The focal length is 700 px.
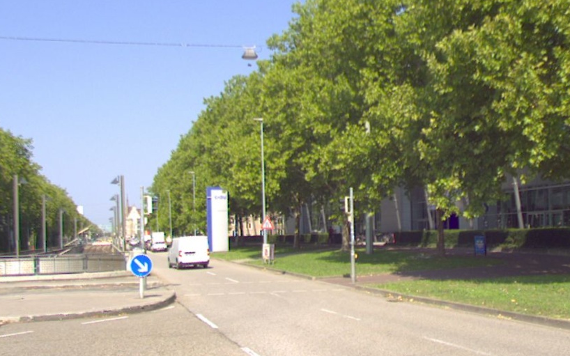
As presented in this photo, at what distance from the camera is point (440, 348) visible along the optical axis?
10.3 metres

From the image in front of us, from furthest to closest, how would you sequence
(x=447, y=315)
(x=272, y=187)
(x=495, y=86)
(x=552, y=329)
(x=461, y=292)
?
(x=272, y=187) > (x=461, y=292) > (x=495, y=86) > (x=447, y=315) > (x=552, y=329)

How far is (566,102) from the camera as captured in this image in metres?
16.8

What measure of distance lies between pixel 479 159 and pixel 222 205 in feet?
150

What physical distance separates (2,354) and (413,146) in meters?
16.5

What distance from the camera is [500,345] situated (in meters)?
10.6

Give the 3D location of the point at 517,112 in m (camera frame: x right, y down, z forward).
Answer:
(5.99, -1.63, 17.56)

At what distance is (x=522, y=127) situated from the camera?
1780 centimetres

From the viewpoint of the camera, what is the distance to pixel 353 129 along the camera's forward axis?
31611 mm

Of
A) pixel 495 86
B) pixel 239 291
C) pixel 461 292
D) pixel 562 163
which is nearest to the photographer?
pixel 495 86

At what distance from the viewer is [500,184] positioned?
2121 cm

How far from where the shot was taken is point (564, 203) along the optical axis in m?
55.9

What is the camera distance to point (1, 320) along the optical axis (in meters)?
15.6

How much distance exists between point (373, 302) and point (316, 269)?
54.1ft

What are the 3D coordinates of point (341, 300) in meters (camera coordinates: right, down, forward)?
(1.68, 3.54, 20.33)

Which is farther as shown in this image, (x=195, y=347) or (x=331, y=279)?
(x=331, y=279)

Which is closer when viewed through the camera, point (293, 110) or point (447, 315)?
point (447, 315)

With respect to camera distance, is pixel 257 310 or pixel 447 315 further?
pixel 257 310

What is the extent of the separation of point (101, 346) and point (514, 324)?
7909mm

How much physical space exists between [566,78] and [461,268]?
45.5 feet

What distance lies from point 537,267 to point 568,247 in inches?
234

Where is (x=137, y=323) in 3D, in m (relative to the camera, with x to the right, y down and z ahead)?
(-3.19, 3.11, 15.32)

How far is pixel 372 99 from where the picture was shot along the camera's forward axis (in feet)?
99.0
